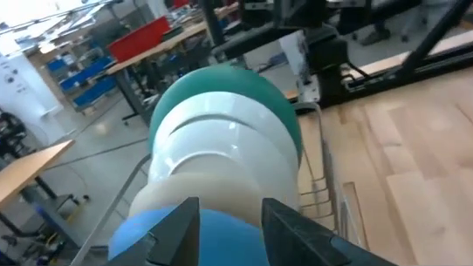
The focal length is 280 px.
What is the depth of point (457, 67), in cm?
55.6
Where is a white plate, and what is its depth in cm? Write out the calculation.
Position in the image: (215, 146)
Endpoints: (161, 146), (292, 170)
Span in the image = √((292 - 161)² + (170 - 146)²) = 133 px
Actual span ≈ 18.7 cm
Depth = focal length · actual span / span in the image = 280 · 18.7 / 133 = 39.4 cm
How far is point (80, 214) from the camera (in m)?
2.743
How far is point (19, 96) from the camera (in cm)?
429.4
